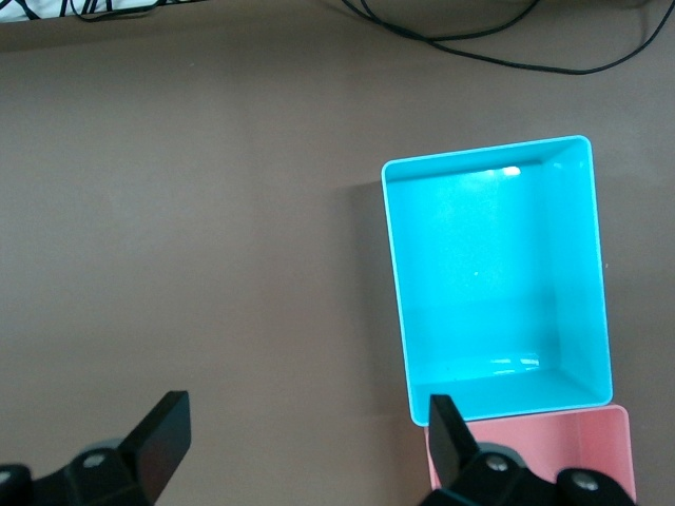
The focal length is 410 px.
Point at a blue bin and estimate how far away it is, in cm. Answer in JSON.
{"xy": [496, 239], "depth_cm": 57.1}
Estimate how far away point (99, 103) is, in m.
0.576
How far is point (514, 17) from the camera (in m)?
0.550
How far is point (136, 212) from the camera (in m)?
0.585
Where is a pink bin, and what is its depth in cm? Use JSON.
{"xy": [577, 438], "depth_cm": 58.8}
